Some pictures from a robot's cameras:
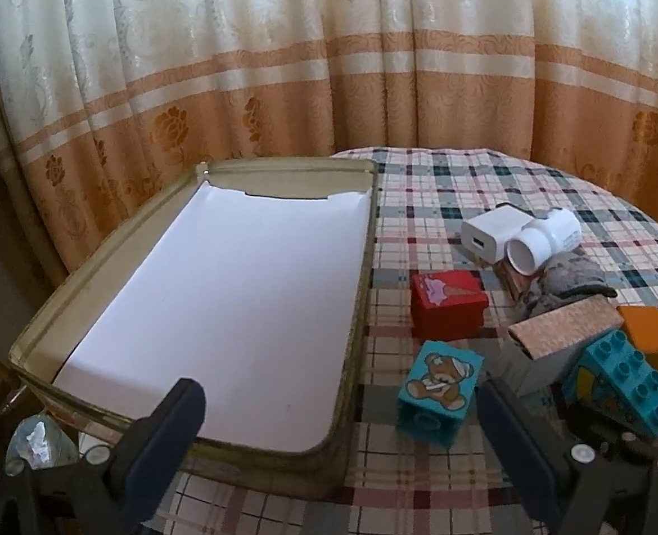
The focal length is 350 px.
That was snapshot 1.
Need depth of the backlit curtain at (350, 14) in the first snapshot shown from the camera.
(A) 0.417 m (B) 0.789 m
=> A
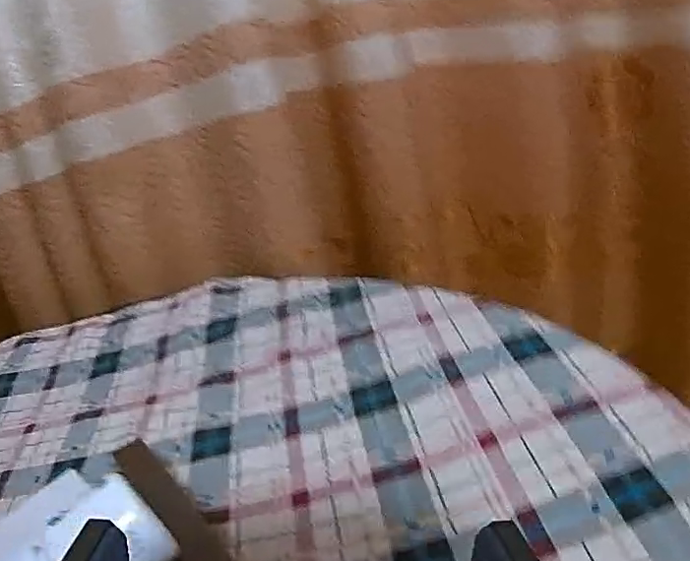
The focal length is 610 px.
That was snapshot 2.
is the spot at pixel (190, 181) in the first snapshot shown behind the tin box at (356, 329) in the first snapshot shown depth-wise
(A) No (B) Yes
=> B
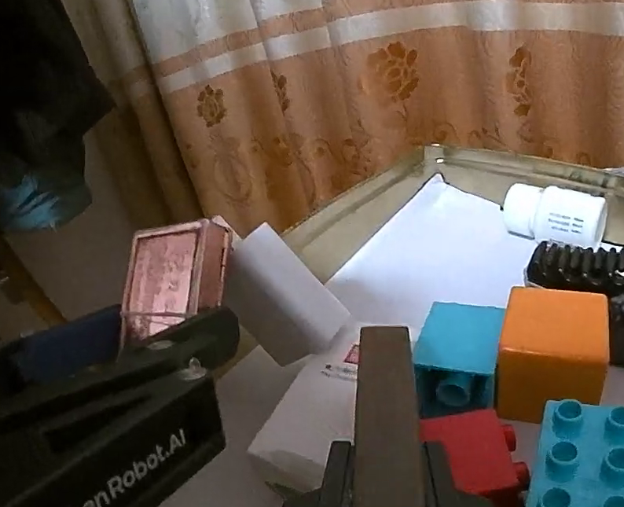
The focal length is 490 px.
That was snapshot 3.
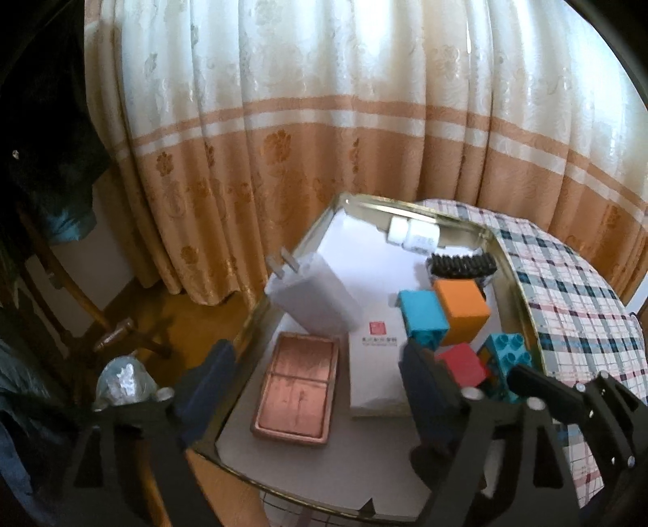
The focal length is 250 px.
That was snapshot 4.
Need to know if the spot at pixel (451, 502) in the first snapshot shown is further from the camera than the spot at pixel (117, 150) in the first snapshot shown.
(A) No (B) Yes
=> A
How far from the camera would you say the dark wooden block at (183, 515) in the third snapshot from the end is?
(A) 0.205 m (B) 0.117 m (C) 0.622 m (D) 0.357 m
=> A
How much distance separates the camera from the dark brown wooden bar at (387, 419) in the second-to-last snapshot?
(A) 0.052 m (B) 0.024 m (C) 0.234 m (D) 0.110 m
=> D
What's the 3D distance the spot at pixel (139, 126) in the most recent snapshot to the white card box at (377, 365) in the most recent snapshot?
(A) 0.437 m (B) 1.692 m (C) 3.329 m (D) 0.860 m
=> D
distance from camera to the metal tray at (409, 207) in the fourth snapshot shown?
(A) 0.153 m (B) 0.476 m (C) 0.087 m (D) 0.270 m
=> D
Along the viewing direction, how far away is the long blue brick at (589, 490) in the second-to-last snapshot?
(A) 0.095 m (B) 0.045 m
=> A
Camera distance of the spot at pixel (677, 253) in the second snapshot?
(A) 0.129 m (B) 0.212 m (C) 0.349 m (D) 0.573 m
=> D
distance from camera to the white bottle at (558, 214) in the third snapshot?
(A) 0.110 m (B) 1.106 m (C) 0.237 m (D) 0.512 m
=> C
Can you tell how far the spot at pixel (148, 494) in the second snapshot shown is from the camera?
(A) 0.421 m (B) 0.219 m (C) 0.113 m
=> B
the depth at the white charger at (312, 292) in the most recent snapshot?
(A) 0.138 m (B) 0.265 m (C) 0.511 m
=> A
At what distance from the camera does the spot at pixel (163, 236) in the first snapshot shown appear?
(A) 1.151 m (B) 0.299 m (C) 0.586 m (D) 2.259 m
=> B
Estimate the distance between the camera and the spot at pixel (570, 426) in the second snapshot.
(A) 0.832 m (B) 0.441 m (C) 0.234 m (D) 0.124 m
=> C
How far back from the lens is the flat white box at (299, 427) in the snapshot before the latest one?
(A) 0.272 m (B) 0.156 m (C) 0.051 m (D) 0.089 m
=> B
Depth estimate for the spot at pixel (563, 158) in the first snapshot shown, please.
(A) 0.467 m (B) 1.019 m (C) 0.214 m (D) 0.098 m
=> A
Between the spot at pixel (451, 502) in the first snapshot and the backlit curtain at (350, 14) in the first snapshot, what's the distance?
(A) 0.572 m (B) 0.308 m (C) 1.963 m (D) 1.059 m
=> A
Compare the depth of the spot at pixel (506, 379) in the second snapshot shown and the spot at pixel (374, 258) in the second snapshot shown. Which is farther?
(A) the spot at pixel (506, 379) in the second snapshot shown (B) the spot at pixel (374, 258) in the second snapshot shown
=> B
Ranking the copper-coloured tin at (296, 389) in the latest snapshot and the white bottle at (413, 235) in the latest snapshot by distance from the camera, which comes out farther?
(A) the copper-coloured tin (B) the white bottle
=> B
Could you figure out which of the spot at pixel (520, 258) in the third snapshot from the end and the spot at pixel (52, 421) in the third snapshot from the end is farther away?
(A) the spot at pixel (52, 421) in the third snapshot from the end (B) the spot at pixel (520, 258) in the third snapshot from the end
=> B
